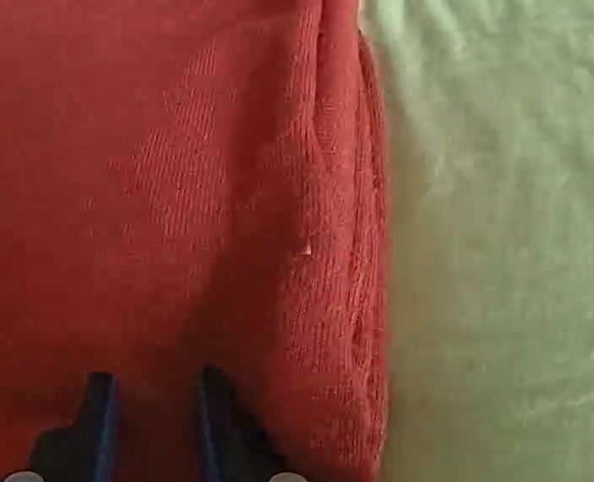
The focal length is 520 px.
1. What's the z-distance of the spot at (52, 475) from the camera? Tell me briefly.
The distance from the camera to the spot at (52, 475) is 0.074 metres.
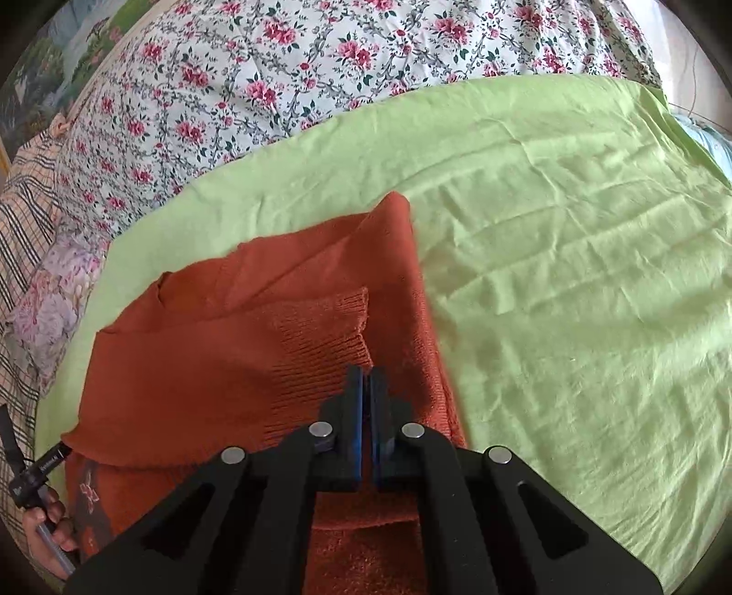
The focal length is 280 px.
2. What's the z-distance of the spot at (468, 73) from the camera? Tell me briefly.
The distance from the camera to the spot at (468, 73) is 0.285 metres.
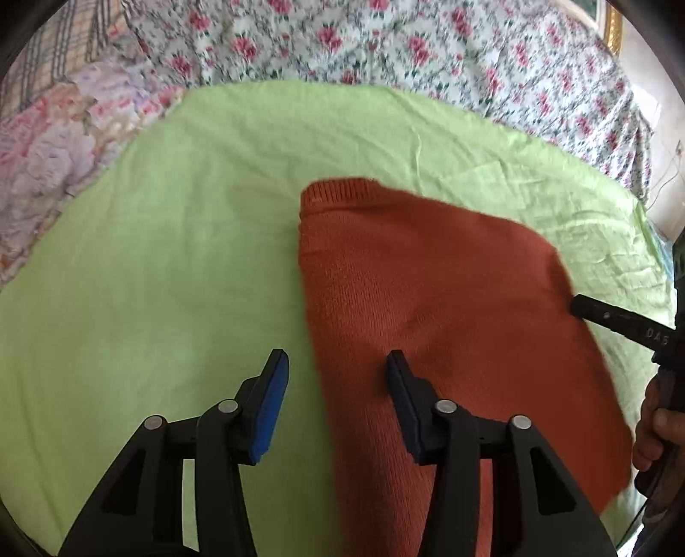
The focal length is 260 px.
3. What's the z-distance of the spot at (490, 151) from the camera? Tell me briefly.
The distance from the camera to the spot at (490, 151) is 0.325 metres.
